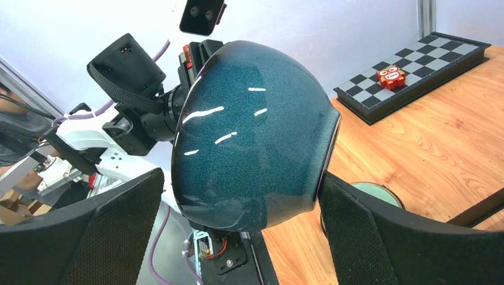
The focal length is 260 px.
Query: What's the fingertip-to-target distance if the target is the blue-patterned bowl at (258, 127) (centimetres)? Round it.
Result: 4 centimetres.
